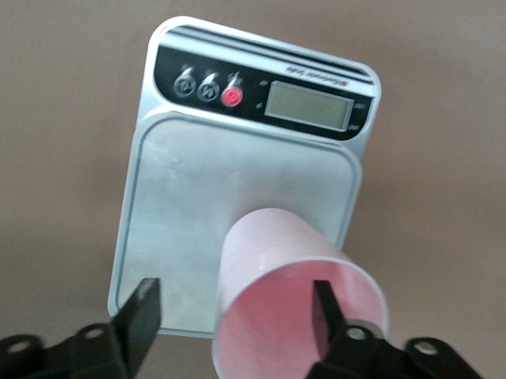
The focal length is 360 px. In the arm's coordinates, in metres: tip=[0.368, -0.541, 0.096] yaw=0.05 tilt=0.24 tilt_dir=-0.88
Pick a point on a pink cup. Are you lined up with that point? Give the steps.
Pink cup: pixel (273, 257)
Spot straight below the gripper: (229, 250)
Gap right in the picture ~ 0.015 m
Gap up in the picture ~ 0.024 m
Picture right, in the arm's axes = (cos(yaw), sin(yaw)) = (cos(0.05), sin(0.05)) = (0.999, 0.050)
Picture up, in the arm's axes = (-sin(yaw), cos(yaw)) = (-0.050, 0.999)
Move = gap right * picture right + gap up * picture up = 0.015 * (0.999, 0.050) + 0.024 * (-0.050, 0.999) = (0.014, 0.025) m
New position = tip + move = (0.368, -0.541) + (0.014, 0.025) = (0.382, -0.516) m
Length of the move = sqrt(0.014**2 + 0.025**2) = 0.029 m
Lined up (within 0.02 m)? 0.029 >= 0.02, so no
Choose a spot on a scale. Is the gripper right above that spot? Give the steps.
Scale: pixel (253, 122)
Spot straight below the gripper: (229, 250)
Gap right in the picture ~ 0.019 m
Gap up in the picture ~ 0.065 m
Picture right, in the arm's axes = (cos(yaw), sin(yaw)) = (cos(0.05), sin(0.05)) = (0.999, 0.050)
Picture up, in the arm's axes = (-sin(yaw), cos(yaw)) = (-0.050, 0.999)
Move = gap right * picture right + gap up * picture up = 0.019 * (0.999, 0.050) + 0.065 * (-0.050, 0.999) = (0.016, 0.066) m
New position = tip + move = (0.368, -0.541) + (0.016, 0.066) = (0.384, -0.475) m
Length of the move = sqrt(0.016**2 + 0.066**2) = 0.068 m
Lined up (within 0.02 m)? 0.068 >= 0.02, so no
